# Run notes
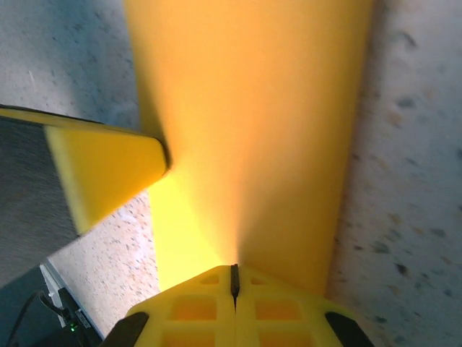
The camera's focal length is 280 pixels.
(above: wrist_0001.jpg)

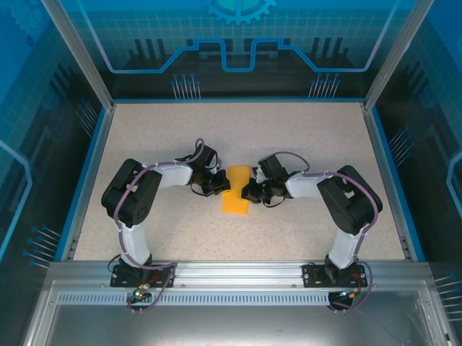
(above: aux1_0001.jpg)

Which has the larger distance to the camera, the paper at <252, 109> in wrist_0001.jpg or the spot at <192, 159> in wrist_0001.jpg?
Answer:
The spot at <192, 159> in wrist_0001.jpg
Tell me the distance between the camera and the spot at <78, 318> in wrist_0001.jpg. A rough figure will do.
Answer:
40 cm
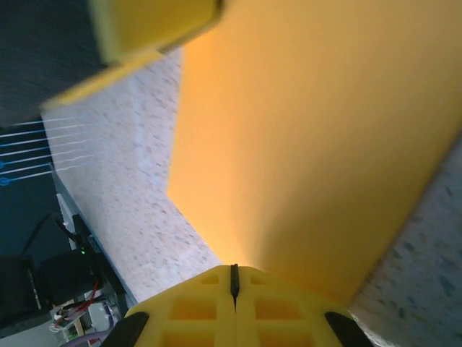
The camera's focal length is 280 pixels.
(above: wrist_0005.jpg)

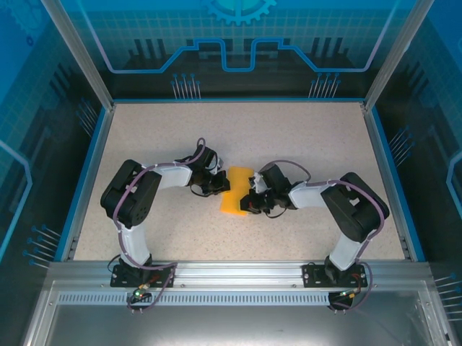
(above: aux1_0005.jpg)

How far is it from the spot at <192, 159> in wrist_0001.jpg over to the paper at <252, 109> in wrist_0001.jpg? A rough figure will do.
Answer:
3 cm
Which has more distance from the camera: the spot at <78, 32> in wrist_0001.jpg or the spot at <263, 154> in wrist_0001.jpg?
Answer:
The spot at <78, 32> in wrist_0001.jpg
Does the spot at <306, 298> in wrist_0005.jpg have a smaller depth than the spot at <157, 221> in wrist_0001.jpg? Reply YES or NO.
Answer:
YES
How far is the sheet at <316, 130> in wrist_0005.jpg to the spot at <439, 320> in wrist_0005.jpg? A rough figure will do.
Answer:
5 cm
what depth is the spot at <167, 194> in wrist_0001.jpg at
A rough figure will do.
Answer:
12 cm
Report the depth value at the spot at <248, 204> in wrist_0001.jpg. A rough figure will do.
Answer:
8 cm
